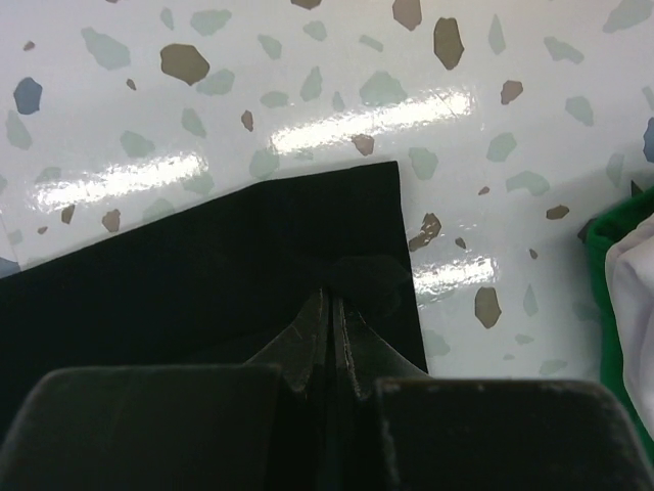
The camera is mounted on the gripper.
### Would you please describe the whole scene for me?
A dark gripper is positioned over a piece of black fabric on a glossy, pale surface with a terrazzo-like pattern of grey-green, brown and blue flecks. Green and white material is partly visible at the right edge. Bright reflections of light shine on the surface.

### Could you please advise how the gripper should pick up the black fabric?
Gently pinch an edge or corner.

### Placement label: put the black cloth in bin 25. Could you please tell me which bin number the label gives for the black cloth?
The label says the black cloth should go in bin 25.

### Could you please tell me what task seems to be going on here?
The gripper seems to be handling or preparing to handle a piece of black fabric.

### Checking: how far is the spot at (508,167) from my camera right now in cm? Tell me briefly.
17.8 centimeters, roughly.

